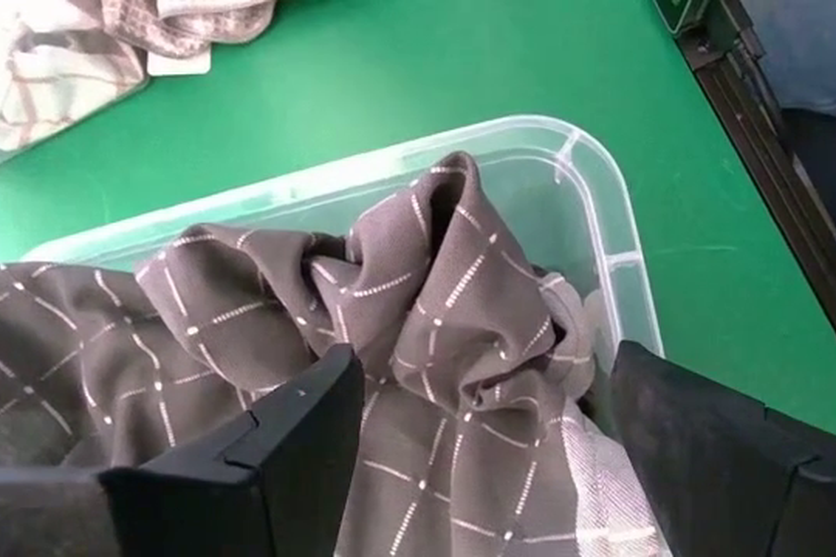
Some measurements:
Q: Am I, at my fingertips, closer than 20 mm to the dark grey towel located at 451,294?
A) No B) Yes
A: A
